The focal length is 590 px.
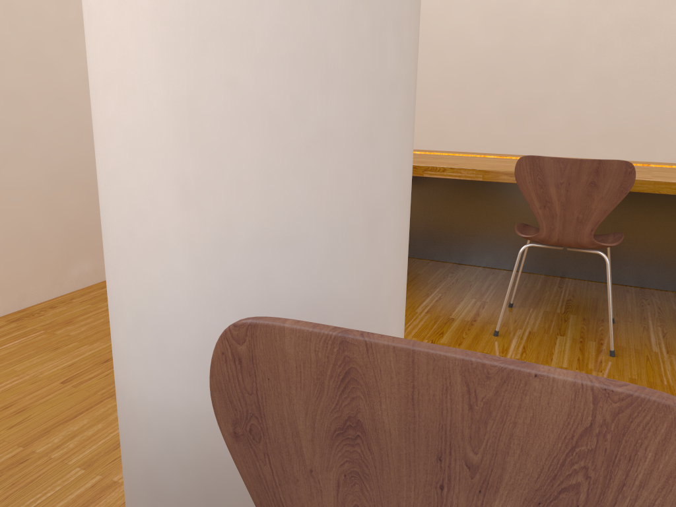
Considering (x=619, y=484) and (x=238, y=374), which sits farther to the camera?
(x=238, y=374)

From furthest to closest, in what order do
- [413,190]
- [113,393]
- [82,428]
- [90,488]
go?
[413,190] → [113,393] → [82,428] → [90,488]

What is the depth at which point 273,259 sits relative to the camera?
2.12 ft

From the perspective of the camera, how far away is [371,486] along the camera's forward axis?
0.47 meters

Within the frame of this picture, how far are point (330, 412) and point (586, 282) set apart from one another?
2776 mm

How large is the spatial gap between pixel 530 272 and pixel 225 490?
2640mm

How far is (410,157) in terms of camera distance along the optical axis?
76 centimetres

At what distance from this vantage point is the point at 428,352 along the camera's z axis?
0.44m

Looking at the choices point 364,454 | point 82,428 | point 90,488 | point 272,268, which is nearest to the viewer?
point 364,454

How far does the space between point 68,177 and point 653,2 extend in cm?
398

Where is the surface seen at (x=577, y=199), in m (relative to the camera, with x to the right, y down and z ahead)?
(0.83, -0.19, 2.03)

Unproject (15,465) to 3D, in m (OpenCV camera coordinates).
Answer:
(-0.78, 0.51, 1.41)

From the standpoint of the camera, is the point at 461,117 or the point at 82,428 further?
the point at 461,117

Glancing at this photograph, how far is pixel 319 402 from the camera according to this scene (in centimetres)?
48

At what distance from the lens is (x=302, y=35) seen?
0.59 metres

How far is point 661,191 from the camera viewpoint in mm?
2109

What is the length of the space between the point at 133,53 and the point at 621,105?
446 centimetres

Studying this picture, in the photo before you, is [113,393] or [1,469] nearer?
[1,469]

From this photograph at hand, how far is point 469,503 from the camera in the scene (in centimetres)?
44

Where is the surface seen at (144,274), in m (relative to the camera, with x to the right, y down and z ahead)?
(-0.22, 0.02, 0.68)

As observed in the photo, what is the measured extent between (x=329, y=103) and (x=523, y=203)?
259cm

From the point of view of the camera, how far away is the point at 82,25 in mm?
2537

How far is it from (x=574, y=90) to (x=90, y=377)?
13.1 ft
